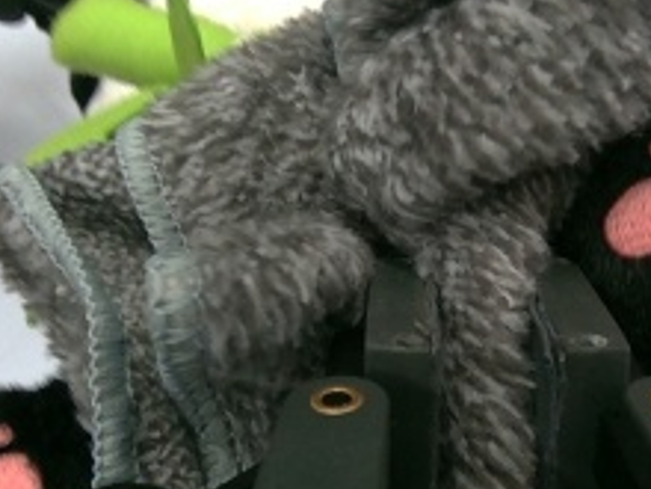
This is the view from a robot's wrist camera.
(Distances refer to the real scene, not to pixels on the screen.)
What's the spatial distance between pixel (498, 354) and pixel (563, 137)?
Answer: About 3.0 cm apart.
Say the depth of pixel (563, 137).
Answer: Depth: 8.2 cm.
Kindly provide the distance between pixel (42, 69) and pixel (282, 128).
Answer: Approximately 29.0 cm.
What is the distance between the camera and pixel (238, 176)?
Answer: 10.4 cm from the camera.
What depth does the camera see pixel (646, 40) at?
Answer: Roughly 7.8 cm from the viewpoint.
